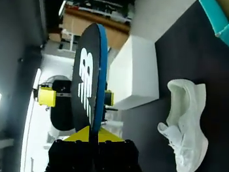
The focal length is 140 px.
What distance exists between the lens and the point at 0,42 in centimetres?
263.1

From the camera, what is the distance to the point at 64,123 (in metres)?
0.281

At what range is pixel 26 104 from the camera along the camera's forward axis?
166.52 inches

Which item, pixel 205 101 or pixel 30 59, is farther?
pixel 30 59

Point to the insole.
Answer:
[88,76]

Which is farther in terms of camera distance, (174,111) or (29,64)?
(29,64)

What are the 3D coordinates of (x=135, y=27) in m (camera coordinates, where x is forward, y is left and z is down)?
(3.076, -0.522, -1.385)

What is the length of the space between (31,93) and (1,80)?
1.348 meters

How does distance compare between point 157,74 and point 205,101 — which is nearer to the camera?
point 205,101

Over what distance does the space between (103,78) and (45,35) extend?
554.6 cm

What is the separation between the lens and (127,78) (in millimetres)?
624

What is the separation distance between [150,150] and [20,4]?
4429mm

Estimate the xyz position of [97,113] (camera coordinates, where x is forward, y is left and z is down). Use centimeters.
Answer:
(10.5, 1.3, 2.1)

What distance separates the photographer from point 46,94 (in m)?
0.242

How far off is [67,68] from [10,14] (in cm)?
286.8

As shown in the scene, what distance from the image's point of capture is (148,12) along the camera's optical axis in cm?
244.4

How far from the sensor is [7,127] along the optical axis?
3.729 m

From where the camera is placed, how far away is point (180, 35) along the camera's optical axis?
0.500m
